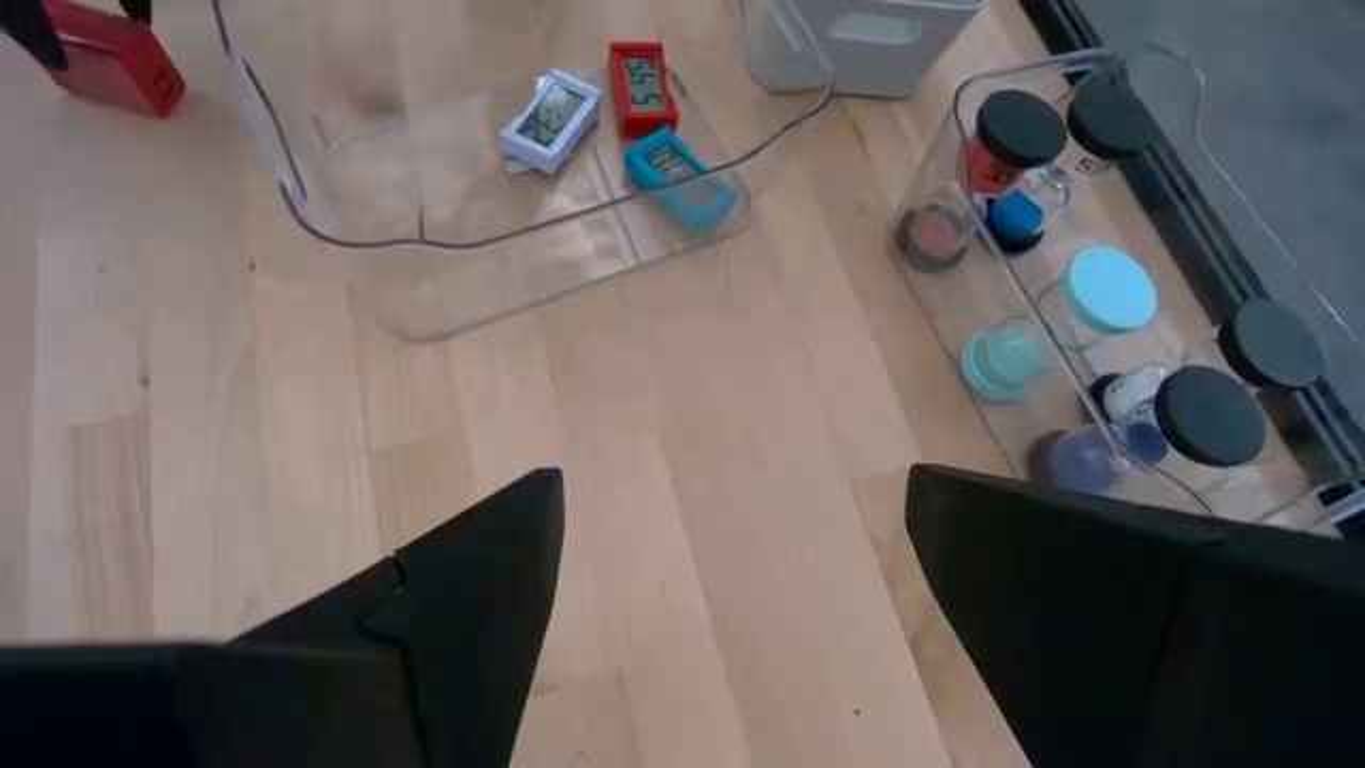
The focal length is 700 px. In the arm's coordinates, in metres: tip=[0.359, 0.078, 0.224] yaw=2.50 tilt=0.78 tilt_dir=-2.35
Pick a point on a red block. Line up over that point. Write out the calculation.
Red block: pixel (120, 73)
Where the gripper would land: (637, 623)
Error right in the image ~ -0.282 m
Error up in the image ~ 0.265 m
Image right, in the arm's axes = (cos(yaw), sin(yaw)) = (cos(2.50), sin(2.50)) = (-0.801, 0.598)
Image up, in the arm's axes = (-sin(yaw), cos(yaw)) = (-0.598, -0.801)
Move = error right * image right + error up * image up = -0.282 * (-0.801, 0.598) + 0.265 * (-0.598, -0.801) = (0.067, -0.381) m
Target = tip + move = (0.359, 0.078) + (0.067, -0.381) = (0.426, -0.303) m
Distance to move = sqrt(0.067**2 + (-0.381)**2) = 0.387 m
Lined up already (within 0.02 m)? 0.387 >= 0.02, so no
